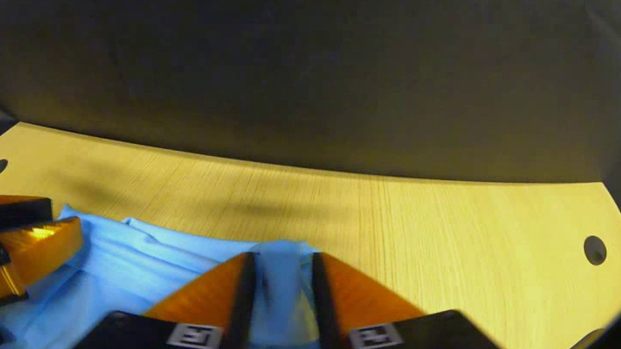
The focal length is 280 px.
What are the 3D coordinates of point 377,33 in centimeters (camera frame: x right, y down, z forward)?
(4.1, -8.9, 13.6)

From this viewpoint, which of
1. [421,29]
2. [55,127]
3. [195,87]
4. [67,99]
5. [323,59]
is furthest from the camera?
[55,127]

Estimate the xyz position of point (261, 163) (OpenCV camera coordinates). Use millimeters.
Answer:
(-50, -13, 284)

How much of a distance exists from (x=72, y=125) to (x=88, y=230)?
0.621 ft

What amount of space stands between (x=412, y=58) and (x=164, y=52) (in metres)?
0.167

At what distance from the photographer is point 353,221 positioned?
0.235 metres

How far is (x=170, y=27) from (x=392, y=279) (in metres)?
0.255

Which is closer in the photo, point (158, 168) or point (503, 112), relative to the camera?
point (503, 112)

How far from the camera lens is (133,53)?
155 millimetres

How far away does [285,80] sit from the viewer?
0.567 feet

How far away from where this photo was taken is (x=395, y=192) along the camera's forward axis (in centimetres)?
26.0

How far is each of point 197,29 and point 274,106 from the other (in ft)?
0.276

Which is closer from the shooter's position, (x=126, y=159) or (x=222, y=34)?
(x=222, y=34)

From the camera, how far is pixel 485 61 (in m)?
0.140

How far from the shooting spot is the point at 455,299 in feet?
0.567

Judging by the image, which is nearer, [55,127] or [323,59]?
[323,59]

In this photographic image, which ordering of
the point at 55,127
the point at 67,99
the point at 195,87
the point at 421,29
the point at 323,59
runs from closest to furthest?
the point at 421,29
the point at 323,59
the point at 195,87
the point at 67,99
the point at 55,127

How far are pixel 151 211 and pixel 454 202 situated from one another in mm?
289

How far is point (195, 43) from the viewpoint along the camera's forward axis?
14.9 centimetres

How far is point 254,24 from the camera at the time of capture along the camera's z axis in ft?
0.447

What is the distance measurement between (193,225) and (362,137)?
6.46 inches

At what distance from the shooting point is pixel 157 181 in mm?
253

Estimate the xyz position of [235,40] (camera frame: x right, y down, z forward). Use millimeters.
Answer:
(-46, -92, 147)
